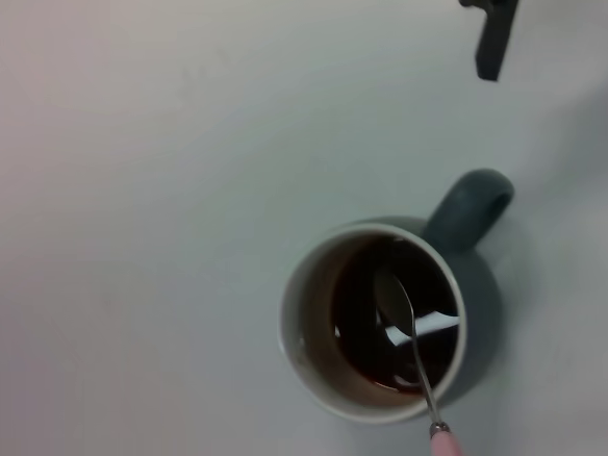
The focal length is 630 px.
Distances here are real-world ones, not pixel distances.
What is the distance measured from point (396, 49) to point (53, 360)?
0.290 meters

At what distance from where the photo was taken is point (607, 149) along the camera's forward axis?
29.9cm

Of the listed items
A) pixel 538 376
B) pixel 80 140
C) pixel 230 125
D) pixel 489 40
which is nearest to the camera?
pixel 489 40

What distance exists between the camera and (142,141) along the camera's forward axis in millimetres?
402

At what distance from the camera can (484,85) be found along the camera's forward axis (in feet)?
1.056

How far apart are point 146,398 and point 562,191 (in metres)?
0.263

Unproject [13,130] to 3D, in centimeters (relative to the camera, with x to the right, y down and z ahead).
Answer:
(-20.2, -6.8, 44.5)

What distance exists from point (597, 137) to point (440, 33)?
9.4 centimetres

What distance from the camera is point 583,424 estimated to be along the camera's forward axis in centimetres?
29.5

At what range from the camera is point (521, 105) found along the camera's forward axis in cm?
31.5

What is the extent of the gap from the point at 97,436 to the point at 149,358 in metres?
0.062

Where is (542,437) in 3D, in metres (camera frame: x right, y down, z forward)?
(0.112, 0.099, 0.302)

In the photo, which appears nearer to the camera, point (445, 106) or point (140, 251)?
point (445, 106)

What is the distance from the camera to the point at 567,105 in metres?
0.307

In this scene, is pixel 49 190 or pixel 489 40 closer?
pixel 489 40

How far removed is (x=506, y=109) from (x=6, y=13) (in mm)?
354

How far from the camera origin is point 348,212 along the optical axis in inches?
13.59

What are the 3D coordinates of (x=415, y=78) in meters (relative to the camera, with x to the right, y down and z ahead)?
(0.059, -0.079, 0.336)

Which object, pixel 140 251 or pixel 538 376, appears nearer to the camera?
pixel 538 376

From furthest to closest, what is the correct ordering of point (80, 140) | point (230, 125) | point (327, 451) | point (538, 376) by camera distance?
point (80, 140) > point (230, 125) > point (327, 451) > point (538, 376)

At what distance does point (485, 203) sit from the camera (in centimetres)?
25.4

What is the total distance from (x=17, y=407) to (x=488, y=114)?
1.146ft

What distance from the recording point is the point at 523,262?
30.9cm
